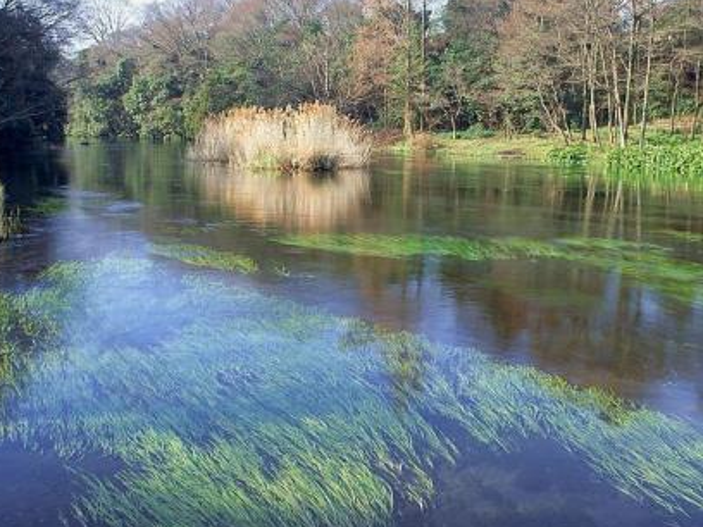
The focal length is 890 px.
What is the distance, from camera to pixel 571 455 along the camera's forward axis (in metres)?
4.17

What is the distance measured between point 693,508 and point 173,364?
10.1 feet

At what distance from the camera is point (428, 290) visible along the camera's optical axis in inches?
314

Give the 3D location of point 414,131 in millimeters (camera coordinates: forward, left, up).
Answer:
(40523, -2857, 6004)

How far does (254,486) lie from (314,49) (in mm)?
43050

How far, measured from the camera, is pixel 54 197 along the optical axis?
55.1 ft

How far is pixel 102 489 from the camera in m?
3.69

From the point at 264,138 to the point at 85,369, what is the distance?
18920mm

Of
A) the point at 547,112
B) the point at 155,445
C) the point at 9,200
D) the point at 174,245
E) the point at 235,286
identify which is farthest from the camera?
the point at 547,112

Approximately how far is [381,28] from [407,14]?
1349 millimetres

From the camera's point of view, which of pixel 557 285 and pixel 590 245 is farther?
pixel 590 245

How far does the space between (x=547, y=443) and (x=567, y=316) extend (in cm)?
284

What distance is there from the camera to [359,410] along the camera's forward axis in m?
4.68

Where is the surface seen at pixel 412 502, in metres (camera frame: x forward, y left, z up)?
(3.66, -0.25, -0.98)

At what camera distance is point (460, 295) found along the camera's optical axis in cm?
775

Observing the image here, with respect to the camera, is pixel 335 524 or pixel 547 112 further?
pixel 547 112

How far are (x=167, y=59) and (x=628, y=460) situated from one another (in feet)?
183

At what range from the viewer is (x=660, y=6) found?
29.2 meters

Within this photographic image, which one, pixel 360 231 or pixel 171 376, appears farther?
pixel 360 231

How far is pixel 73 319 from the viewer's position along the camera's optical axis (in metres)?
6.54

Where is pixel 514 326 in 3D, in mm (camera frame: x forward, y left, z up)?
(6624, -1208, -467)

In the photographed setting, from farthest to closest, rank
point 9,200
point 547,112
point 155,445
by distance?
point 547,112 → point 9,200 → point 155,445

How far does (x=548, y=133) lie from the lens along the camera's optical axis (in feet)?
125
